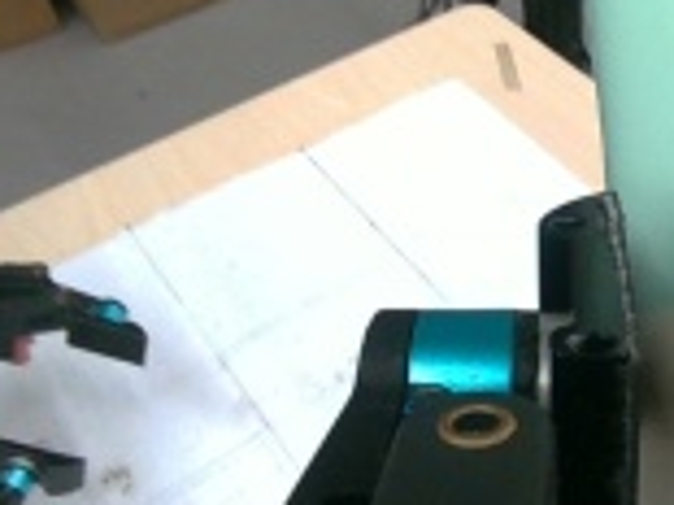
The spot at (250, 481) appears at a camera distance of 526 mm.
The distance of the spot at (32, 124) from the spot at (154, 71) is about 233 mm.
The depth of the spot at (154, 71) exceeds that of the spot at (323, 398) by 1382 mm.
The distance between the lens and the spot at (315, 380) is 562 mm.
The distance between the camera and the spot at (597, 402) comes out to 71 mm.
